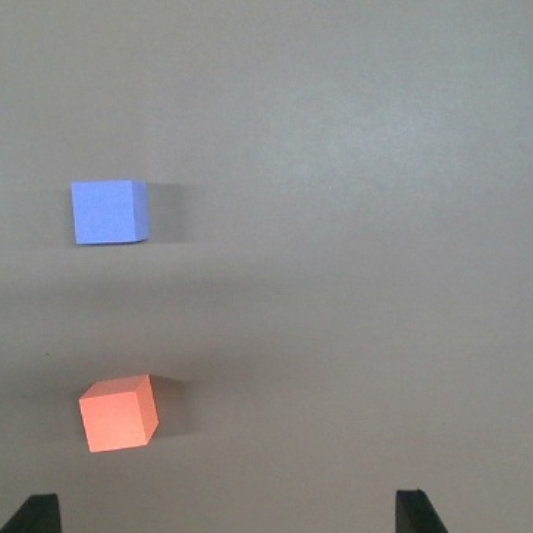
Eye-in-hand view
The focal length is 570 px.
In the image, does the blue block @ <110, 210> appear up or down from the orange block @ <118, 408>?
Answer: Up.
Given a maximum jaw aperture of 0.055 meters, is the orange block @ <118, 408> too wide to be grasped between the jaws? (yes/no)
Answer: Yes.
